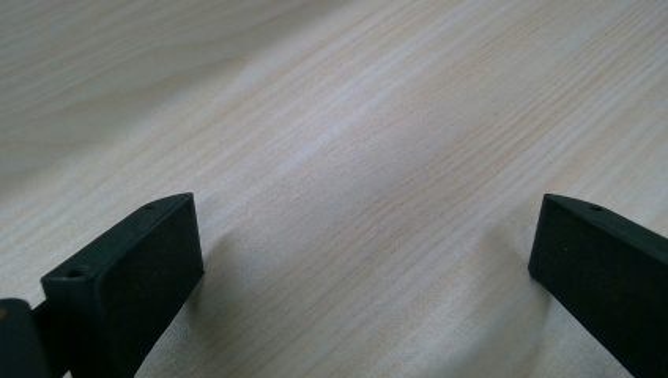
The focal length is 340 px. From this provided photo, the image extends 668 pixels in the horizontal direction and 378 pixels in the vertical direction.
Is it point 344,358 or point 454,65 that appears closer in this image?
point 344,358

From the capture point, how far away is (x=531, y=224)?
13.7 cm

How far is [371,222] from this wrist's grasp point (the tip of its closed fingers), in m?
0.026

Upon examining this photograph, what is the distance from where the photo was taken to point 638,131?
6.04 inches

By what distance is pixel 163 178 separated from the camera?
0.465ft

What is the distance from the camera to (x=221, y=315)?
0.124 m

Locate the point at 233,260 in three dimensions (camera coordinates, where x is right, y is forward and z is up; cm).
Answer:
(-3.9, 13.2, -2.7)

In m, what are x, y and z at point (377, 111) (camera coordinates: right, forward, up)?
(0.020, 0.157, 0.036)

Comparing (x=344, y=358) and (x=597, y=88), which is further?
(x=597, y=88)

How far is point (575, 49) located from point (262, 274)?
0.616 ft

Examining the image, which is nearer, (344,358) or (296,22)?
(344,358)

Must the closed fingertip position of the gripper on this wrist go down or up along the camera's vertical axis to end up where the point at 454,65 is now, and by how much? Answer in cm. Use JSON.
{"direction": "up", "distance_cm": 6.7}

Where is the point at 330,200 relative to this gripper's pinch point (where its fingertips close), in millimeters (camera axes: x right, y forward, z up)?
(-11, 28, 3)

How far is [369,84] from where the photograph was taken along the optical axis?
163 mm

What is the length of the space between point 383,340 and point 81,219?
122 millimetres

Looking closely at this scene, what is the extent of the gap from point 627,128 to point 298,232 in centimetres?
15.5

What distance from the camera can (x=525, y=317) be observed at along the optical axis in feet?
0.405

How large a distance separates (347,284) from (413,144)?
0.066 m

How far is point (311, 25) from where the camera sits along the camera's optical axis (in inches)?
6.83

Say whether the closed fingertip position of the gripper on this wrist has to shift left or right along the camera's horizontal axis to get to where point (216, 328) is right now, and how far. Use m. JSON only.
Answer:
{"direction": "left", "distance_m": 0.052}

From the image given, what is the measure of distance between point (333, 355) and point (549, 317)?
2.96 inches

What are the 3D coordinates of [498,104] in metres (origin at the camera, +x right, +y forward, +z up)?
(0.077, 0.159, 0.040)

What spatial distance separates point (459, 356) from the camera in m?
0.119

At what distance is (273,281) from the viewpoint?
12.9 centimetres

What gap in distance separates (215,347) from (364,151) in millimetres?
95
